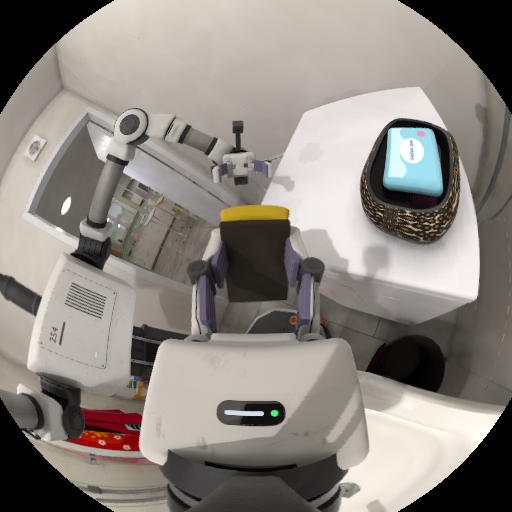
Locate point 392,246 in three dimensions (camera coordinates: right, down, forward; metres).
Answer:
(0.183, -0.013, 0.187)

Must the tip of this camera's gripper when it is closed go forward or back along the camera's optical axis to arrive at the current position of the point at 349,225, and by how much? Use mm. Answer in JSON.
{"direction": "forward", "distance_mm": 111}

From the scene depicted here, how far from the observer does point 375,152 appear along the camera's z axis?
7.32 inches

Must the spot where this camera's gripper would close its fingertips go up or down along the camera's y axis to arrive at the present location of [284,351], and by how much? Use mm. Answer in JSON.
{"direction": "down", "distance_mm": 36}

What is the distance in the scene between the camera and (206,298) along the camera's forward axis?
86 mm

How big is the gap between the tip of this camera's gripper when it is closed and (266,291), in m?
0.049

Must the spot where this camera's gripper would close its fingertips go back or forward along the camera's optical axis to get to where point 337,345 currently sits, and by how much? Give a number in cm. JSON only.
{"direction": "back", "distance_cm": 8.6}

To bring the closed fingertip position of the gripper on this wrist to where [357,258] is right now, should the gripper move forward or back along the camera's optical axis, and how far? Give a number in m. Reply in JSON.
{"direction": "forward", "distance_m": 0.084}

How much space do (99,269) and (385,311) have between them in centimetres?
89.5

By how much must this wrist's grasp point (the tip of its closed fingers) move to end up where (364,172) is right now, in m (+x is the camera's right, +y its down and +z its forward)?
(0.148, -0.108, 0.054)

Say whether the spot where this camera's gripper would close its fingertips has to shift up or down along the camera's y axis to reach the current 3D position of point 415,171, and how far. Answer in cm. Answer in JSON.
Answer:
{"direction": "up", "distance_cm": 9.4}

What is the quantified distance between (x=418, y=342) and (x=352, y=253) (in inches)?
29.38

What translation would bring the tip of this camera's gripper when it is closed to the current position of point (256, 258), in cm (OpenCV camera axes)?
(0.0, 0.7, 0.1)

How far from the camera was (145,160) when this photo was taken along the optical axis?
3.761 ft

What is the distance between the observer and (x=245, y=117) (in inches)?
27.06

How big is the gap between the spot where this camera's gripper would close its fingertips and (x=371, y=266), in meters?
0.169

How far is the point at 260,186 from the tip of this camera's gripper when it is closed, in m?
1.309

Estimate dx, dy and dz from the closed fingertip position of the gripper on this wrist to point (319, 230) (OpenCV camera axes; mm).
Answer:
(108, -38, 148)

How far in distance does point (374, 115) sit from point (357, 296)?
1.556 feet

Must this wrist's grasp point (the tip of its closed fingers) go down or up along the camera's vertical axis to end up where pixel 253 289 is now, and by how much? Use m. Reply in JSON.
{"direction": "down", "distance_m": 0.036}
